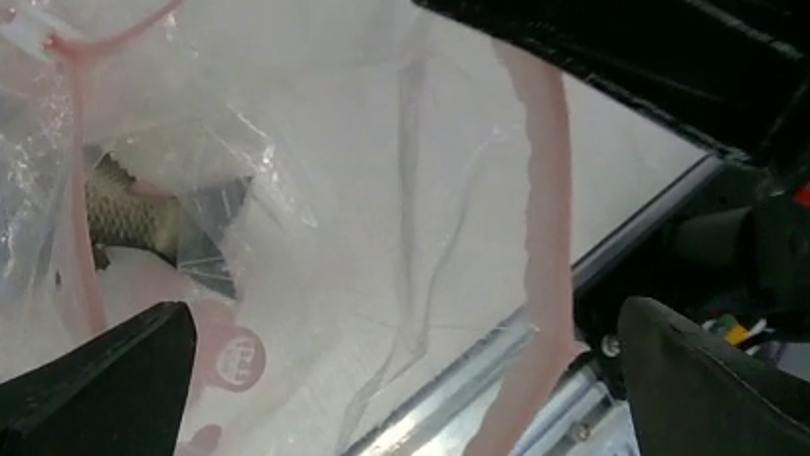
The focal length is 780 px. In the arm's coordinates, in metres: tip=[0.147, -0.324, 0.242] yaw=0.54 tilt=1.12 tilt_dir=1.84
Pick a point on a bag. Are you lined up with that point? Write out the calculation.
Bag: pixel (222, 121)
Where the gripper would land if it went straight down: (165, 344)
Error right in the picture ≈ 0.022 m
Error up in the picture ≈ 0.106 m
Picture right, in the arm's axes = (cos(yaw), sin(yaw)) = (cos(0.54), sin(0.54)) = (0.858, 0.514)
Picture up, in the arm's axes = (-sin(yaw), cos(yaw)) = (-0.514, 0.858)
Move = error right × picture right + error up × picture up = 0.022 × (0.858, 0.514) + 0.106 × (-0.514, 0.858) = (-0.036, 0.102) m
Goal = tip + move = (0.147, -0.324) + (-0.036, 0.102) = (0.111, -0.222) m
Length of the move = √((-0.036)² + 0.102²) = 0.108 m
Lined up (within 0.02 m)? 0.108 ≥ 0.02, so no
